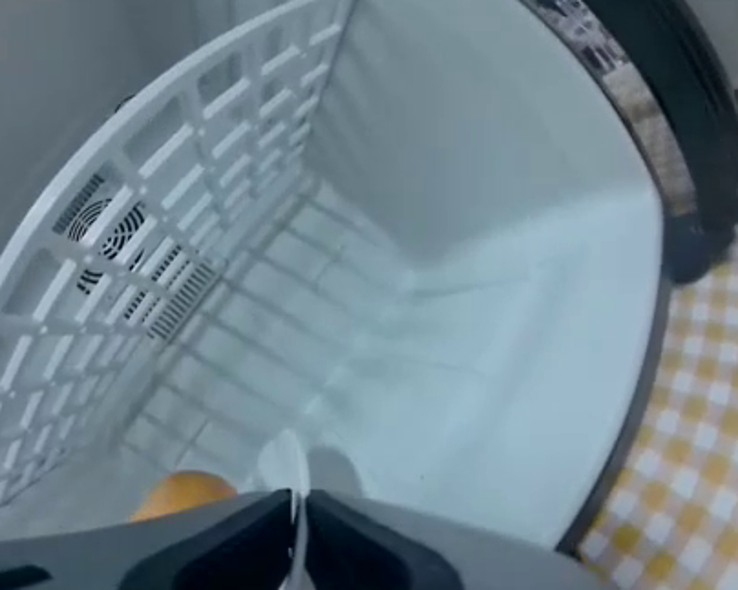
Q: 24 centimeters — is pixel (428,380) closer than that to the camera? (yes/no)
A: yes
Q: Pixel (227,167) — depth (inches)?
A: ~5.7 inches
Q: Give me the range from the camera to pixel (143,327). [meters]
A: ~0.162 meters
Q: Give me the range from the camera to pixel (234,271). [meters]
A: ~0.222 meters
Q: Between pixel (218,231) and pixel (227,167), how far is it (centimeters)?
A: ~6.7 centimeters
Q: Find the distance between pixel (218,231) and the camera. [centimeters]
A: ~19.5 centimeters
